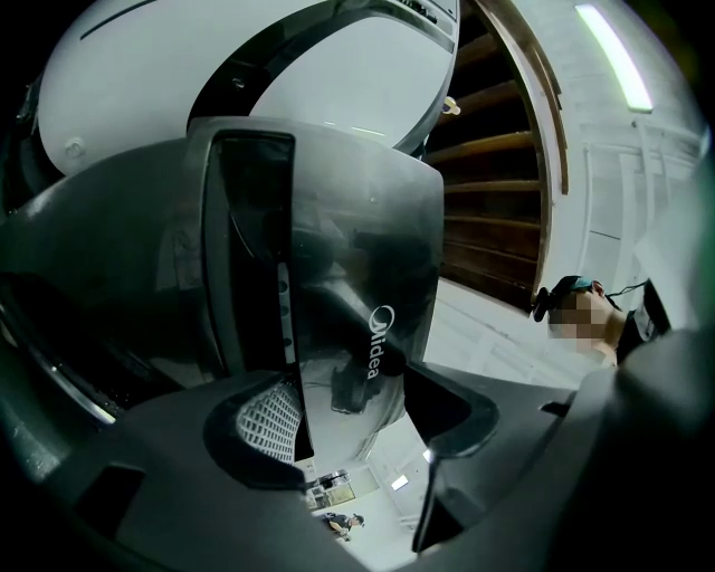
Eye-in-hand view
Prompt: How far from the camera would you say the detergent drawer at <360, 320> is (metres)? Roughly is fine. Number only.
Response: 0.08

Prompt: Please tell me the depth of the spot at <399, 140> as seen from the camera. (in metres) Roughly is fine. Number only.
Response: 0.29

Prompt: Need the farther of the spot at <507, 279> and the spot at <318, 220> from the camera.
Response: spot at <507, 279>

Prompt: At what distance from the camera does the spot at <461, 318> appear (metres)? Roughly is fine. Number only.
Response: 1.63

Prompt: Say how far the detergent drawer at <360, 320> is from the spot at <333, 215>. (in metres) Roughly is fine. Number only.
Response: 0.05

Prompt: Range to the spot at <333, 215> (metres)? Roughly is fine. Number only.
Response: 0.06

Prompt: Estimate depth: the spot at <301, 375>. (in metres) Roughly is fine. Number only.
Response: 0.07

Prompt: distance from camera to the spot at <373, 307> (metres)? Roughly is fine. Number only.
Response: 0.08

